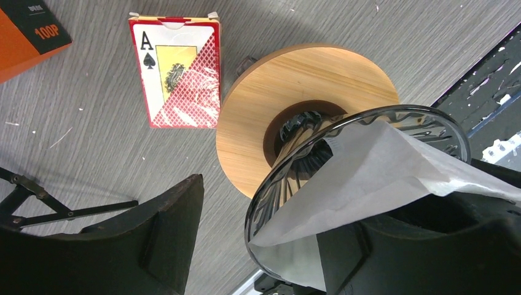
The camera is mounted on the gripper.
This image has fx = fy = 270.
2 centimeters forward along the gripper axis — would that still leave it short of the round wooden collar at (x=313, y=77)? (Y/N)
Y.
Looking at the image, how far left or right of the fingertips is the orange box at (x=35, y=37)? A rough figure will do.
From here, 6 inches to the left.
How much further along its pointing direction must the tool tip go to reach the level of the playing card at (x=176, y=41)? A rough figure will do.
The playing card at (x=176, y=41) is 4 inches ahead.
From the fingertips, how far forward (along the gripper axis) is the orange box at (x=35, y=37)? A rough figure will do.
I'd say 4 inches.
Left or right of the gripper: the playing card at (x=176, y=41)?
Easy: left.
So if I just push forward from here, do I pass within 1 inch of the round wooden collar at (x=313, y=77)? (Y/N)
N.
